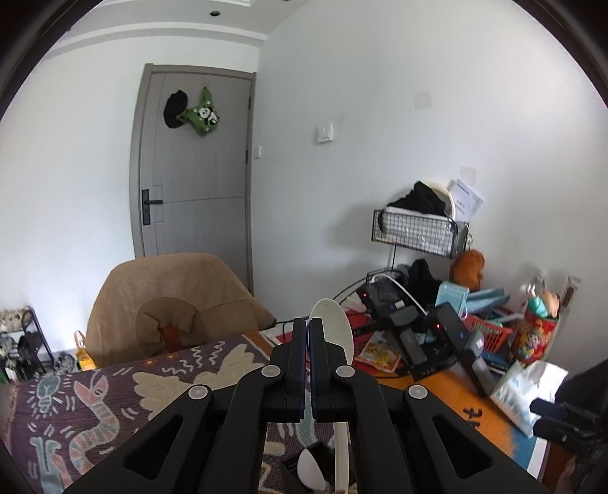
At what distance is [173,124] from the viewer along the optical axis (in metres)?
1.16

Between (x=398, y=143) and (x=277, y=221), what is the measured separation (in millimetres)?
893

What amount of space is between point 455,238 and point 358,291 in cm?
27.9

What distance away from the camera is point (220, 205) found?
61.33 inches

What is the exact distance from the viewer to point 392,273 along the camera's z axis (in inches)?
23.21

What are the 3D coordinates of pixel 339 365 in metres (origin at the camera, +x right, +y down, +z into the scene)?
(0.013, 0.039, 0.085)

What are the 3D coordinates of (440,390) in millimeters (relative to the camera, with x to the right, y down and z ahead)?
(258, 241, 346)

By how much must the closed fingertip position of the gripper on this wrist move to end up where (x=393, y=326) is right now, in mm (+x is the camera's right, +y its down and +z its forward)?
(166, 83, 280)

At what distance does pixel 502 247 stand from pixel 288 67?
145.4cm

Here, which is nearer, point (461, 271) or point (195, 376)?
point (195, 376)

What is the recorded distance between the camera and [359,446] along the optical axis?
4.5 cm

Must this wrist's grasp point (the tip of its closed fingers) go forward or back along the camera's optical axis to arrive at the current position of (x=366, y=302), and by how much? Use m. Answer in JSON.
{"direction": "forward", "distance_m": 0.334}

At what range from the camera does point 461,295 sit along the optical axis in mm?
422

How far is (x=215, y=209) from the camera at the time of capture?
1.55 metres

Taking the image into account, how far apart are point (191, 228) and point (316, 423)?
1.50 m

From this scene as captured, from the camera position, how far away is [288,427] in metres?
0.29

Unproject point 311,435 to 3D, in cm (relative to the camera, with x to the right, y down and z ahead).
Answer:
(0.8, 25.0, 27.5)

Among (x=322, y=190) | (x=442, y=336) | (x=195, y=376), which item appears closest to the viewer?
(x=442, y=336)

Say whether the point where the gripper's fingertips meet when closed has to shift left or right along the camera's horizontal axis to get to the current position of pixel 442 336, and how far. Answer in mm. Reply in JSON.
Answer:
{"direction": "right", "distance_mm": 233}

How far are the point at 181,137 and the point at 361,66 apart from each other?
119.5cm

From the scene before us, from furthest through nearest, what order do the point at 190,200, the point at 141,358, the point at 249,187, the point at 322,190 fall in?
the point at 249,187 > the point at 190,200 > the point at 322,190 > the point at 141,358

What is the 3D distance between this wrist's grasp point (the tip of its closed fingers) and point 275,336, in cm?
42.7

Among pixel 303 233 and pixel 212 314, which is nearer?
pixel 212 314

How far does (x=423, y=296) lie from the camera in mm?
526

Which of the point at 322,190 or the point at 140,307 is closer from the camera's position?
the point at 140,307

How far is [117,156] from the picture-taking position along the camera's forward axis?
39.41 inches

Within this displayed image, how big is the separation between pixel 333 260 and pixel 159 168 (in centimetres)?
124.4
